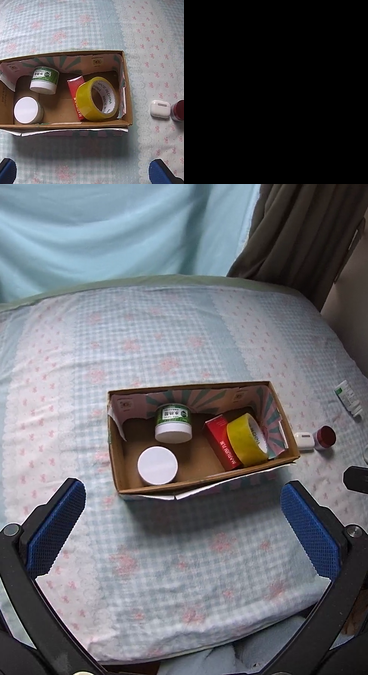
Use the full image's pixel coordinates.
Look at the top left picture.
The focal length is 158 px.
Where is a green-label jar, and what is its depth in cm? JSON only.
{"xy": [44, 80], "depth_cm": 36.5}
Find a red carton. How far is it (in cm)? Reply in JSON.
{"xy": [74, 87], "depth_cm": 38.1}
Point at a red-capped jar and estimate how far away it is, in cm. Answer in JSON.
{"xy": [181, 110], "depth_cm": 34.1}
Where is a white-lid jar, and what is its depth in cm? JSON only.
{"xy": [27, 110], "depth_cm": 37.9}
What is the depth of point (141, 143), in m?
0.376
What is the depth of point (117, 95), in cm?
39.9
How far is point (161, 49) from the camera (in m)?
0.406
